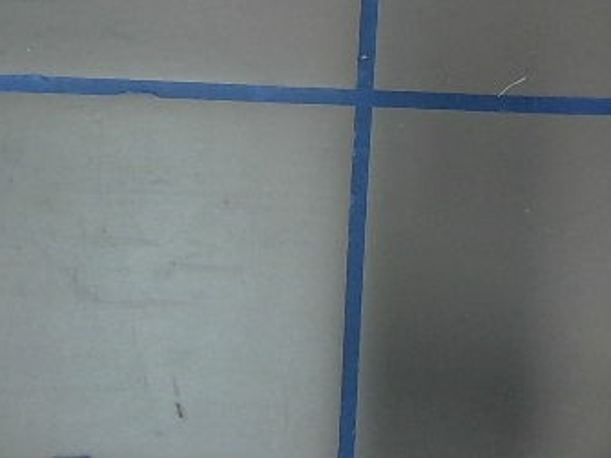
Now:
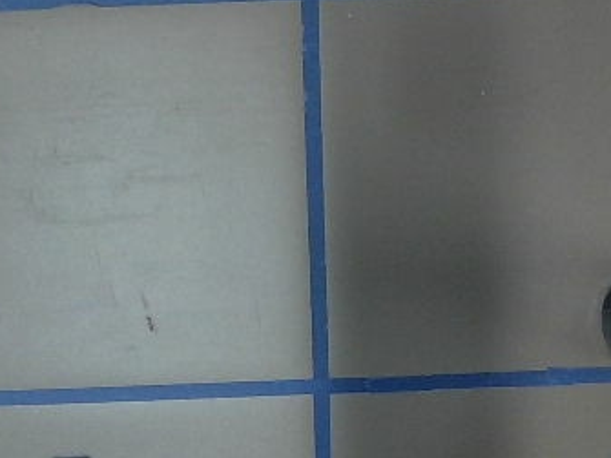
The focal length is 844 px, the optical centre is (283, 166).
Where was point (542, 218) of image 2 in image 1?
[579, 340]
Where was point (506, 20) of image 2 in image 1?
[555, 143]
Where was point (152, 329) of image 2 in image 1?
[181, 416]
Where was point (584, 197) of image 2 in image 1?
out of view
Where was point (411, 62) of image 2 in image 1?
[458, 176]
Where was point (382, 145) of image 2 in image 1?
[423, 253]
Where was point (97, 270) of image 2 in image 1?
[132, 353]
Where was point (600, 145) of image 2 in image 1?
out of view
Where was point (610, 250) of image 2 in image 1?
out of view
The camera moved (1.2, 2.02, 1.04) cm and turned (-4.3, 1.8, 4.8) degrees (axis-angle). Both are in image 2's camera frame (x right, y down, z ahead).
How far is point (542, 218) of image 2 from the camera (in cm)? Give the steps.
Same point in image 1: (579, 340)
Lens distortion: small
Without the rotation = (579, 340) rotated by (4.3, -1.8, -4.8) degrees = (557, 250)
Shift in y = 250 - 218 = 32 px
Pixels from centre = 250 - 166 = 84 px
Depth = (focal length * move down - pixels from centre * move ahead) / shift = (844 * 2.02 - 84 * 1.04) / 32 = (1704.88 - 87.36) / 32 = 1617.52 / 32 = 50.5 cm
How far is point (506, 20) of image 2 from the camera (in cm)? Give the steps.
Same point in image 1: (555, 143)
Lens distortion: small
Without the rotation = (555, 143) rotated by (4.3, -1.8, -4.8) degrees = (522, 58)
Shift in y = 58 - 20 = 38 px
Pixels from centre = 58 - 166 = -108 px
Depth = (focal length * move down - pixels from centre * move ahead) / shift = (844 * 2.02 - (-108) * 1.04) / 38 = (1704.88 - (-112.32)) / 38 = 1817.2 / 38 = 47.8 cm
